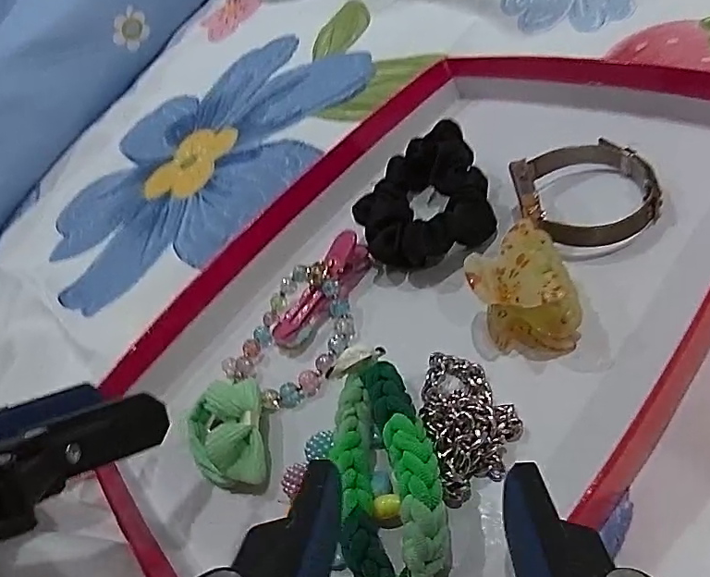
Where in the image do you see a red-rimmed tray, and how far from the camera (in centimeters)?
[691, 356], 13.4 centimeters

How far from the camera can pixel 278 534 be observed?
0.093 metres

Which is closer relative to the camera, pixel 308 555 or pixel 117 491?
pixel 308 555

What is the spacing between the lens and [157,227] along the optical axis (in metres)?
0.373

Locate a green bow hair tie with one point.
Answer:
(231, 439)

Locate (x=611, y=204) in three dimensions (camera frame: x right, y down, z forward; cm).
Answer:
(10.2, -3.5, 21.1)

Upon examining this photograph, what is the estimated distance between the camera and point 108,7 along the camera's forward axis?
1.799ft

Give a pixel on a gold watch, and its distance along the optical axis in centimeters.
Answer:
(599, 199), 21.6 centimeters

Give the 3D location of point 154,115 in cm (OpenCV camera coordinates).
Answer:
(-19.1, -16.4, 50.0)

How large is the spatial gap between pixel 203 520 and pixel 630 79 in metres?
0.268

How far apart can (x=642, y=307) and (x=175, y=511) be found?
0.631ft

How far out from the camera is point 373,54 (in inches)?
15.08

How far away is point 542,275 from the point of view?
174mm

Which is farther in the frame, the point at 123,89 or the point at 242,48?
the point at 123,89

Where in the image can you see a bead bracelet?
(311, 309)

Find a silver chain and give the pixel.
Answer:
(469, 424)

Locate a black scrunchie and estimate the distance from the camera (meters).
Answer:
(426, 209), 0.257 meters

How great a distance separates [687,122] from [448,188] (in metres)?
0.115

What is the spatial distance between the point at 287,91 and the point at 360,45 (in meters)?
0.063

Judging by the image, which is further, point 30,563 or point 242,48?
point 242,48

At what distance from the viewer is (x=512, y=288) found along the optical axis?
0.178 metres

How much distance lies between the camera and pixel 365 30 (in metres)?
0.410

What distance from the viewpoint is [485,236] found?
0.749 ft
